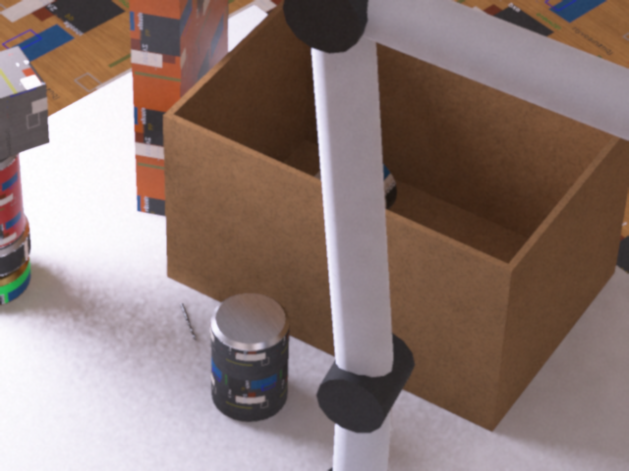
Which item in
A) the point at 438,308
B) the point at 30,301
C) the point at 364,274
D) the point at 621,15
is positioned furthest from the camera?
the point at 621,15

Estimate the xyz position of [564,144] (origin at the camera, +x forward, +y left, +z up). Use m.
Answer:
(2.358, -0.249, 0.090)

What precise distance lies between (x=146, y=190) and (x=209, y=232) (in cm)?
15.2

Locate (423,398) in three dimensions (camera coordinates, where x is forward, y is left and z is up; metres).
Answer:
(2.307, -0.106, -0.159)

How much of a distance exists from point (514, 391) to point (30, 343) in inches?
18.88

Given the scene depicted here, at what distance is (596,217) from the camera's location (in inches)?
90.36

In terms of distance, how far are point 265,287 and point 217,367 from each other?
12.7cm

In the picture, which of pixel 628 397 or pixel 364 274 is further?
pixel 628 397

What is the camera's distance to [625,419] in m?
2.296

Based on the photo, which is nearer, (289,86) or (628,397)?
(628,397)

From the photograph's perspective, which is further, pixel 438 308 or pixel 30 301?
pixel 30 301

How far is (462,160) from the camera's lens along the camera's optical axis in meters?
2.453

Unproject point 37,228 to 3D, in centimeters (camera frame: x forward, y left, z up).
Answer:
(246.4, 28.8, 0.8)

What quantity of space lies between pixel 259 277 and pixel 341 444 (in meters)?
0.281

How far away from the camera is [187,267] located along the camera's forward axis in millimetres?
2389

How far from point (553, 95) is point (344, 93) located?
172 millimetres

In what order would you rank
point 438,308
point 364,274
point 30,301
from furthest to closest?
point 30,301, point 438,308, point 364,274

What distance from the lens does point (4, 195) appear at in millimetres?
2293

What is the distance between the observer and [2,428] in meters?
2.267

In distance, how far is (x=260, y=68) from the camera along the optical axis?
94.39 inches

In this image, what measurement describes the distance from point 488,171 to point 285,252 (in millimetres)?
271

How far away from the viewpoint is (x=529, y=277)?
2180 millimetres

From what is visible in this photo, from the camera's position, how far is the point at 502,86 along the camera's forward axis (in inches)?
69.26
